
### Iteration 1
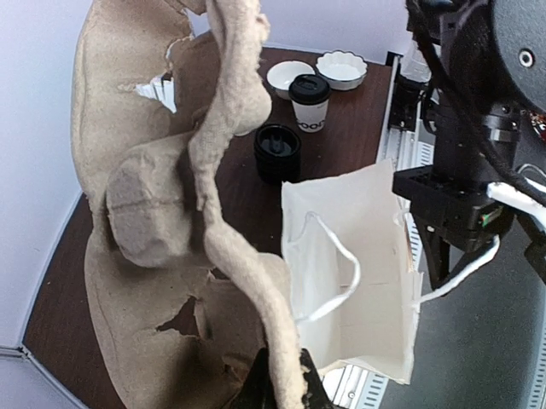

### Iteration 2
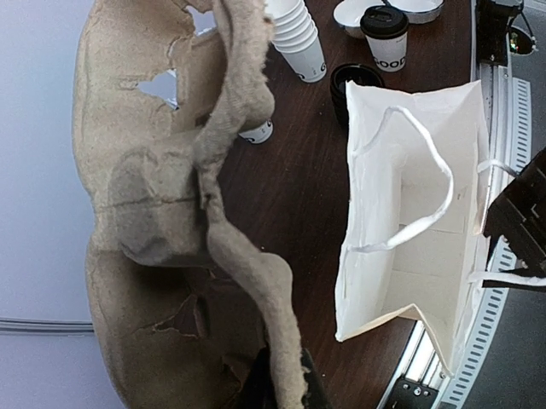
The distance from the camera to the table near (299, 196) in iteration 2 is 51.2 cm.
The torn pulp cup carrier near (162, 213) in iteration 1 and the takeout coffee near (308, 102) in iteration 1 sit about 52.5 cm from each other.
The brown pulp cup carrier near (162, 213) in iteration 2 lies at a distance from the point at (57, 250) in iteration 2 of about 71.3 cm.
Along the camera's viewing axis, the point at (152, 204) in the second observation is 7.7 cm out.
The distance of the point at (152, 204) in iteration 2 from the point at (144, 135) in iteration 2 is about 5.3 cm.
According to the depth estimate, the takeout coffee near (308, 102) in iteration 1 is 54.3 cm from the camera.
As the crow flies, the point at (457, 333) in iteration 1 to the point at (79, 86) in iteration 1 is 59.5 cm.
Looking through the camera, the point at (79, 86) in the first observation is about 8.9 cm away.
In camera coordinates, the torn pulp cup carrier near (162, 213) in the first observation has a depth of 7.5 cm.
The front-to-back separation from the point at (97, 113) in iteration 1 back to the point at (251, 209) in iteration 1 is 48.5 cm.
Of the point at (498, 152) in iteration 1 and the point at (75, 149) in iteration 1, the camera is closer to the point at (75, 149) in iteration 1.
